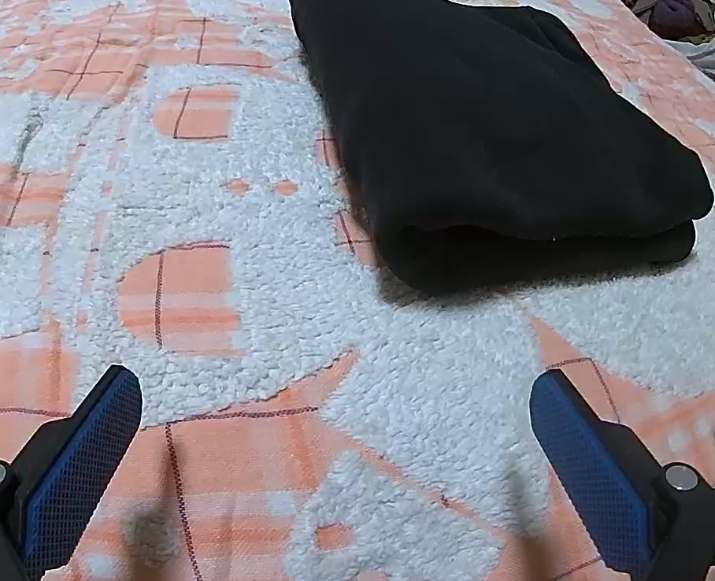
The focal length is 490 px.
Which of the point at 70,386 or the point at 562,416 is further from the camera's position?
the point at 70,386

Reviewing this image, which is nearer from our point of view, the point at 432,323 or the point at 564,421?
the point at 564,421

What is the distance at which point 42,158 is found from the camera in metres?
0.202

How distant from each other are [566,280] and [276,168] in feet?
0.477

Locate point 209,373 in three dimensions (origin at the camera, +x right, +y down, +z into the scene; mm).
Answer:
(-48, 28, 152)

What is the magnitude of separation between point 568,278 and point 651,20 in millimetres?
1524

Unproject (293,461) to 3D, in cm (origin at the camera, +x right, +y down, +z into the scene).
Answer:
(-1.9, 5.2, 13.9)

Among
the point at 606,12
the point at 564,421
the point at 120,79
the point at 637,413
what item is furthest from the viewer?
the point at 606,12

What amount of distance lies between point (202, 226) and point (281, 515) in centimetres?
12.2

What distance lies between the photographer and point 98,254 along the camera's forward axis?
0.574 feet

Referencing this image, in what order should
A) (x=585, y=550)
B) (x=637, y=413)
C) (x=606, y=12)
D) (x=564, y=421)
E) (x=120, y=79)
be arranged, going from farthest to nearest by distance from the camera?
(x=606, y=12) → (x=120, y=79) → (x=637, y=413) → (x=585, y=550) → (x=564, y=421)

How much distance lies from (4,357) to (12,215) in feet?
0.252

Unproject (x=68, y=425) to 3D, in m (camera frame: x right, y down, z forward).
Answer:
(-0.059, 0.029, 0.084)

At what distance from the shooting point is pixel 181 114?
238mm

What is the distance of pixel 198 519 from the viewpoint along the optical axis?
12.4 cm

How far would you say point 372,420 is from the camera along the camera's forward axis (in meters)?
0.152

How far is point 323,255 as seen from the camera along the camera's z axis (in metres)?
0.196

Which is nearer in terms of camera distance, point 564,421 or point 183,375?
point 564,421

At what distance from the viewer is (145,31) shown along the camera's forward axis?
29.4 cm

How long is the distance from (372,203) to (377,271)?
0.106 feet

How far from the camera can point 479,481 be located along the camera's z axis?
0.145 m

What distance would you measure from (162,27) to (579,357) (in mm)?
345

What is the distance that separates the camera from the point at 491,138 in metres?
0.179
